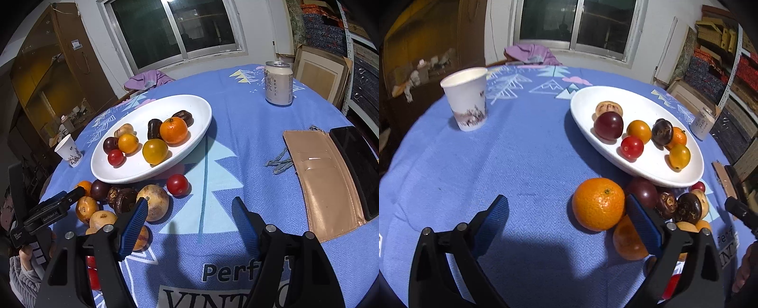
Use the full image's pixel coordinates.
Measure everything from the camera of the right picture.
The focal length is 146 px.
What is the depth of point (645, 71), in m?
1.140
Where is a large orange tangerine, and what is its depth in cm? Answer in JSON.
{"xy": [598, 203], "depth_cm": 10.4}
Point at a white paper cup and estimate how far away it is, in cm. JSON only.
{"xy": [465, 98], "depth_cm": 14.7}
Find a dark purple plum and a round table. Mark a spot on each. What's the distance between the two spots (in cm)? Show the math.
Dark purple plum: at (608, 125), depth ~ 17.3 cm
Round table: at (526, 151), depth ~ 17.4 cm
Difference in the image plane ~ 10.6 cm
Depth difference = 17.4 - 17.3 = 0.1 cm
Distance = sqrt(difference in the image plane**2 + depth difference**2) = sqrt(10.6**2 + 0.1**2) = 10.6 cm
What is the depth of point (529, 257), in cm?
9.6
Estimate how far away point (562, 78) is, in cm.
37.4
